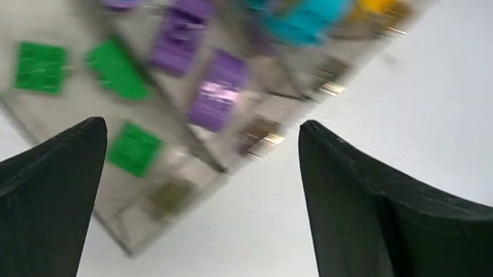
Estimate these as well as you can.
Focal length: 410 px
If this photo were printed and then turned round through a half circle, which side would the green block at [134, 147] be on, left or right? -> right
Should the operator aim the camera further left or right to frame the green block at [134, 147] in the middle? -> left
